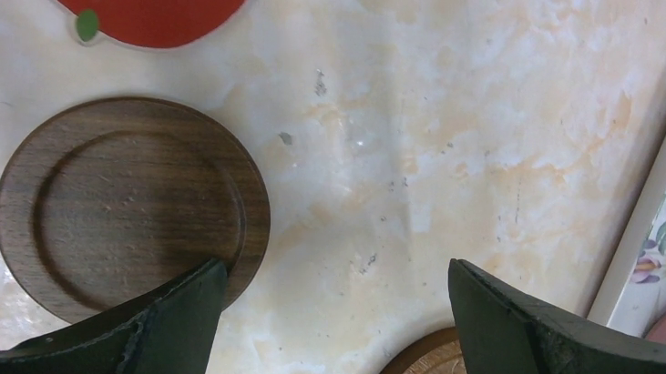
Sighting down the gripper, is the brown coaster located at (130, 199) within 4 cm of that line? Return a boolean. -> False
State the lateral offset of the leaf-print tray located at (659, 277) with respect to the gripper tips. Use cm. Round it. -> I'd say 21 cm to the right.
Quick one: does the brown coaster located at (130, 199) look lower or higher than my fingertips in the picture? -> The brown coaster located at (130, 199) is higher in the picture.
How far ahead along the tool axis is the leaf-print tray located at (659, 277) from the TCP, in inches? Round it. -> Close to 2 in.
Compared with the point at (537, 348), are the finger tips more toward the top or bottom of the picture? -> The finger tips are nearer the top of the picture than the point at (537, 348).
